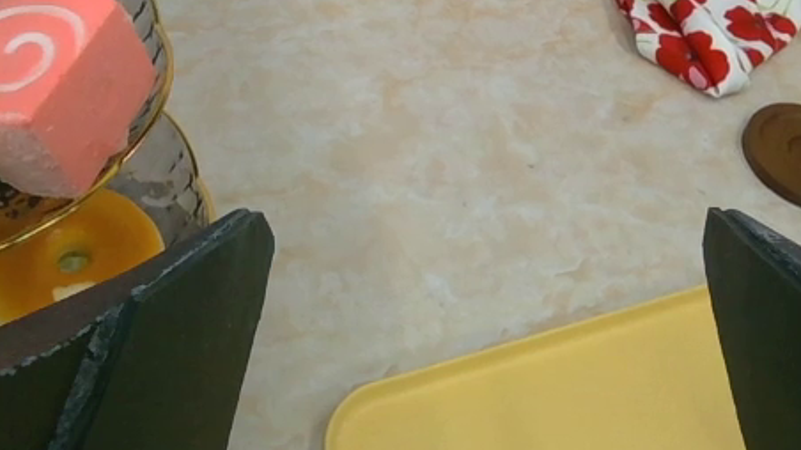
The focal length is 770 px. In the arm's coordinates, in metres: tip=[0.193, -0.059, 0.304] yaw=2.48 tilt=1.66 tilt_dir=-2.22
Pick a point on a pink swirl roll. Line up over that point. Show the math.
Pink swirl roll: pixel (41, 68)
Where the gripper would land: below the picture
Error right in the picture ≈ -0.119 m
Error up in the picture ≈ 0.070 m
Picture right, in the arm's axes = (cos(yaw), sin(yaw)) = (cos(2.48), sin(2.48)) = (-0.789, 0.614)
Picture up, in the arm's axes = (-sin(yaw), cos(yaw)) = (-0.614, -0.789)
Move = error right · picture right + error up · picture up = -0.119 · (-0.789, 0.614) + 0.070 · (-0.614, -0.789) = (0.051, -0.128) m
New position = tip + move = (0.193, -0.059) + (0.051, -0.128) = (0.244, -0.187) m
Length of the move = √(0.051² + (-0.128)²) = 0.138 m
Already lined up (within 0.02 m)? 0.138 ≥ 0.02, so no
